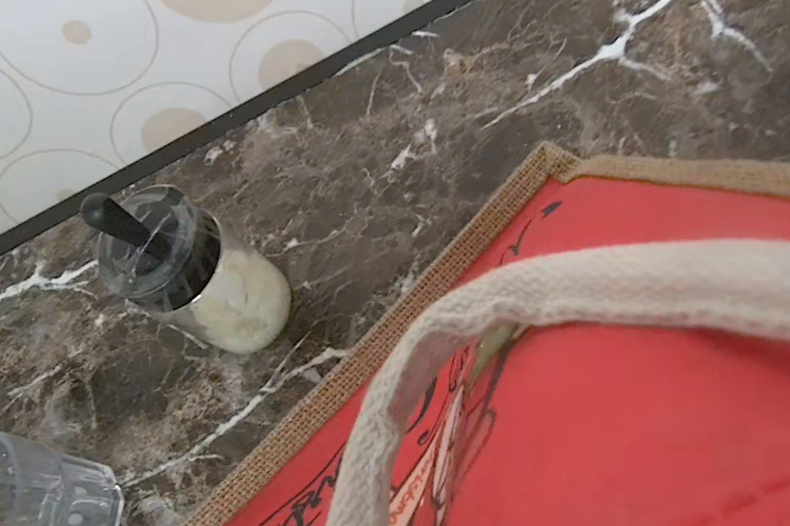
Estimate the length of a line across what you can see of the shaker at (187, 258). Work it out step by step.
True size ≈ 5.9 cm
Endpoints: (148, 311), (216, 219)
Size in pixels = sqrt((216 - 148)^2 + (311 - 219)^2) = 114 px
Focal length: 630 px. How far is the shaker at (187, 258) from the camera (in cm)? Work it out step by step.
Depth = focal length * true size / size in pixels = 630 * 5.9 / 114 = 32.6 cm
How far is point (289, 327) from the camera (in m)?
0.43
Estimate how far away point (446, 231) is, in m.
0.42
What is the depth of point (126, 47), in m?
0.46
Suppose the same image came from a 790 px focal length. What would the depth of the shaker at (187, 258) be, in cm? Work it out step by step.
Depth = focal length * true size / size in pixels = 790 * 5.9 / 114 = 40.9 cm
